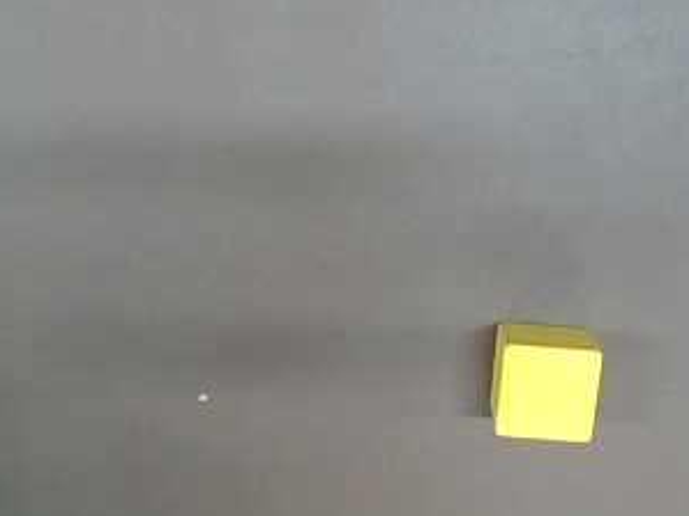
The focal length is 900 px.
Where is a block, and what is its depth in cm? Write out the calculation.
Pixel: (549, 365)
Edges: (542, 437), (551, 325)
Size in the image = √((551 - 542)² + (437 - 325)²) = 112 px
Physical size ≈ 6.0 cm
Distance = focal length · physical size / size in the image = 900 · 6.0 / 112 = 48.2 cm
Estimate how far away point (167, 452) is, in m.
0.51
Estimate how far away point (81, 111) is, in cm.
46.5
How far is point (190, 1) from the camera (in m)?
0.45
